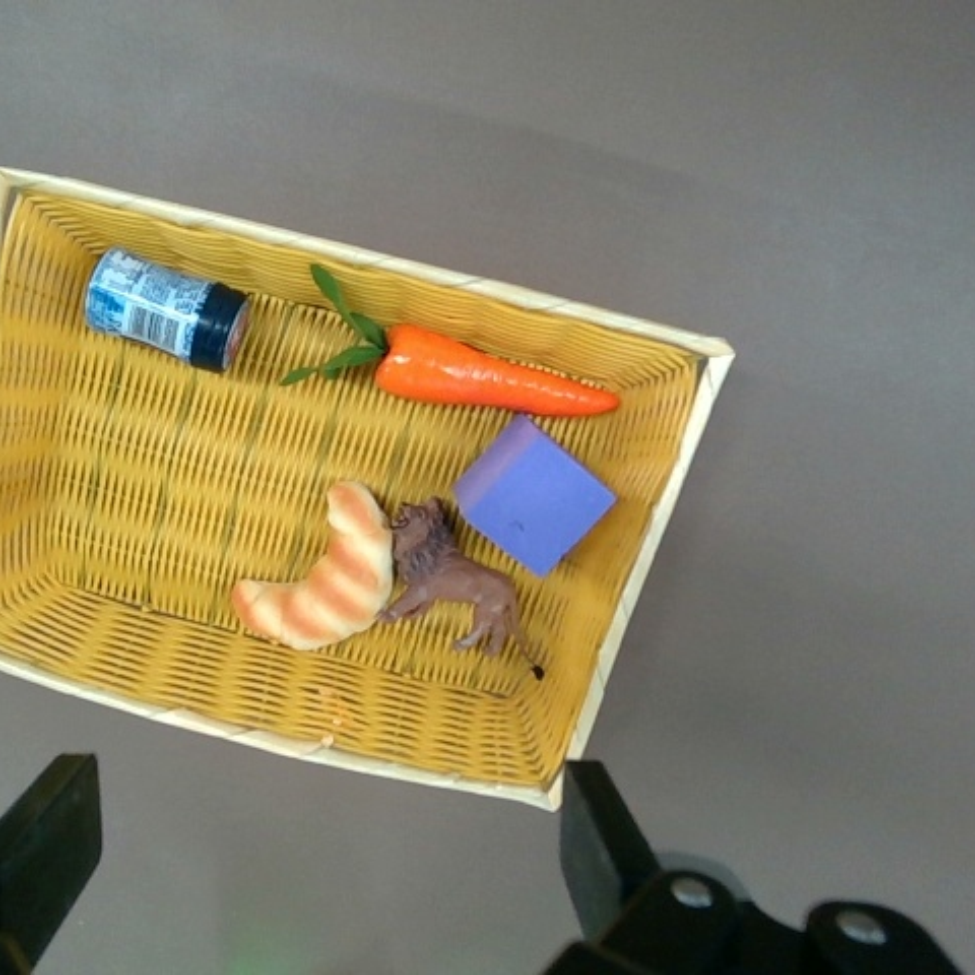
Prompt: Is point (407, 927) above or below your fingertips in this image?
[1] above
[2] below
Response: 2

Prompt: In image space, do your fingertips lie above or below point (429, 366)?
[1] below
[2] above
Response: 1

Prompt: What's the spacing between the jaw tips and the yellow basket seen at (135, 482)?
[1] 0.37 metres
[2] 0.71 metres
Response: 1

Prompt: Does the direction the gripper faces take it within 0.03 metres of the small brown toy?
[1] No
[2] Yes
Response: 1

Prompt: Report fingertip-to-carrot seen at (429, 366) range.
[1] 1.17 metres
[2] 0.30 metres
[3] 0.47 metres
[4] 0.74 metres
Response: 2

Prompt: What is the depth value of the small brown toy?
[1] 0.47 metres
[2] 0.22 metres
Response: 1

